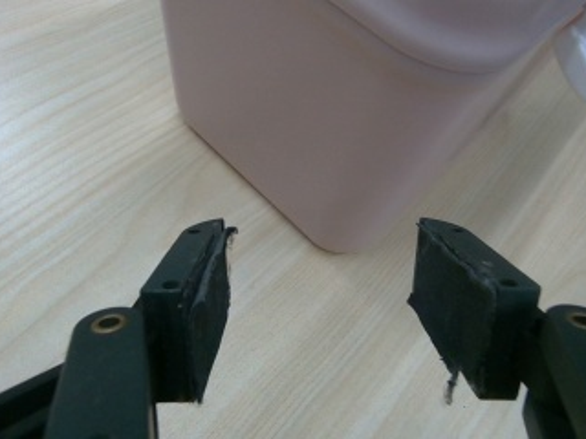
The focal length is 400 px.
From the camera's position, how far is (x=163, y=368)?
0.072 meters

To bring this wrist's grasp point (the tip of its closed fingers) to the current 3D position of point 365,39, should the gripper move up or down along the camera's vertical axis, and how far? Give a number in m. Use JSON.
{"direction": "up", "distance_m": 0.059}

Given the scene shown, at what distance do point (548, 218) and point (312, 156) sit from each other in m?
0.177

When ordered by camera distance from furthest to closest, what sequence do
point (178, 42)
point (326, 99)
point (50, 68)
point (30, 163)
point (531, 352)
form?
1. point (50, 68)
2. point (30, 163)
3. point (178, 42)
4. point (326, 99)
5. point (531, 352)

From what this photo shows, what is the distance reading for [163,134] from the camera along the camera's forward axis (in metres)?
0.240

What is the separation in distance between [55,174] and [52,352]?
0.317ft

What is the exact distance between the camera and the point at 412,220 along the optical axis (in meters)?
0.235

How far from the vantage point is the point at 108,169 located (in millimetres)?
222

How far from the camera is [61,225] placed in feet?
0.658

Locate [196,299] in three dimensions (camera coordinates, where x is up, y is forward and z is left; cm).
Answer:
(-1.5, 7.6, 1.8)

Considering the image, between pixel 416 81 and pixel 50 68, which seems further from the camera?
pixel 50 68

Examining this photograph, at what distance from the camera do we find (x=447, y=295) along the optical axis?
0.086m

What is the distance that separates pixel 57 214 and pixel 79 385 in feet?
0.582

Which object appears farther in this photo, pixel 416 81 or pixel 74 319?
pixel 74 319

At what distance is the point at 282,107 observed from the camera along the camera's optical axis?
162 mm

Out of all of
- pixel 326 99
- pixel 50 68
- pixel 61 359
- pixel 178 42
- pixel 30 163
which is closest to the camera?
pixel 326 99

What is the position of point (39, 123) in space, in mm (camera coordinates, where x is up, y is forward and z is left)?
(56, 231, 149)

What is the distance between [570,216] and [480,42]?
0.207 metres

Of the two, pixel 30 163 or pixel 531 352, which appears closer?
pixel 531 352

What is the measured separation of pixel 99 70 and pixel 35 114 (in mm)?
51

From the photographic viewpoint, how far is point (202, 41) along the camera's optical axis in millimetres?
175

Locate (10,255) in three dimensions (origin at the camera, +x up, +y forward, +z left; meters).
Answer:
(-0.017, 0.189, 0.136)

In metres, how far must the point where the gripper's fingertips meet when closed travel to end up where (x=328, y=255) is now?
0.103

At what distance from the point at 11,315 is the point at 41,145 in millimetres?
99

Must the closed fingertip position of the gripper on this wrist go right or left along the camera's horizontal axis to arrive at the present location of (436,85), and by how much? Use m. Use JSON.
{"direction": "right", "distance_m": 0.032}

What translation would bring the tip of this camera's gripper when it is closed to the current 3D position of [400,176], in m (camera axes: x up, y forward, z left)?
(0.024, 0.043, -0.033)

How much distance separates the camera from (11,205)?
0.202 m
